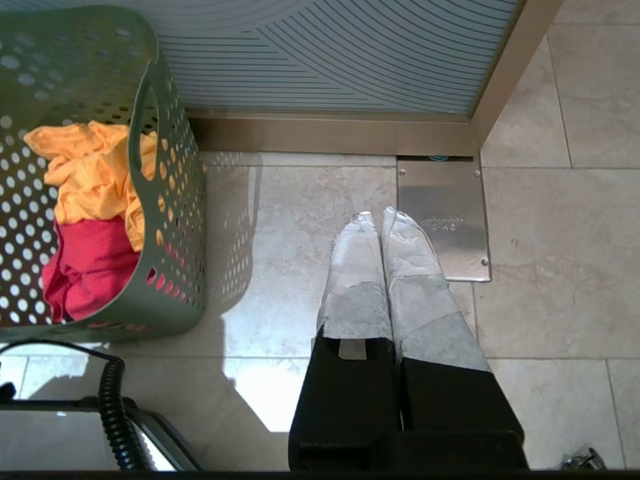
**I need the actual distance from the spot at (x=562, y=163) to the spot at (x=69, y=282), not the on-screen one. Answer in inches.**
32.4 in

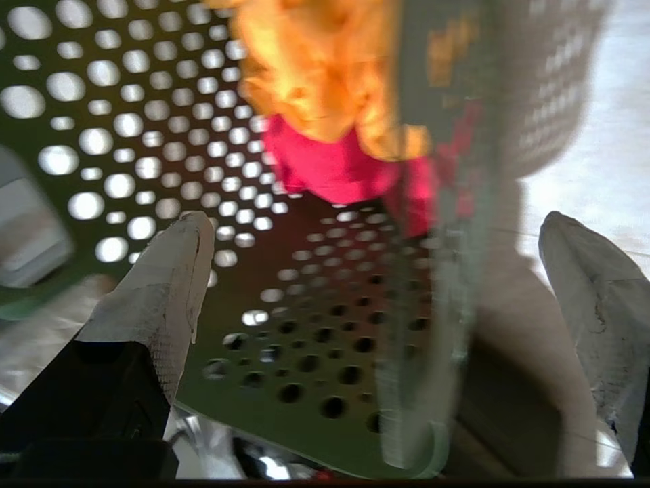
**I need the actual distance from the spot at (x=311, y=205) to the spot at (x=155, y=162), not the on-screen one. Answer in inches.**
7.8 in

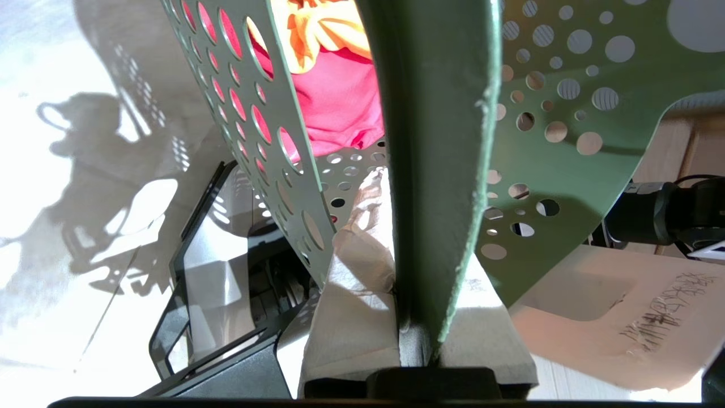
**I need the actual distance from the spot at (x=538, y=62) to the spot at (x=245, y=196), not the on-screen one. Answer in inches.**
15.7 in

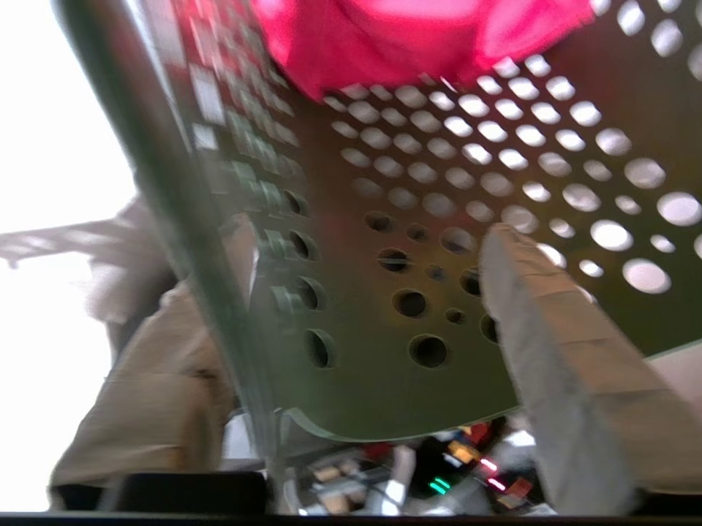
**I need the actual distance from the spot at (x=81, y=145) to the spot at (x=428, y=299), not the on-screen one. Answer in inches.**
15.1 in

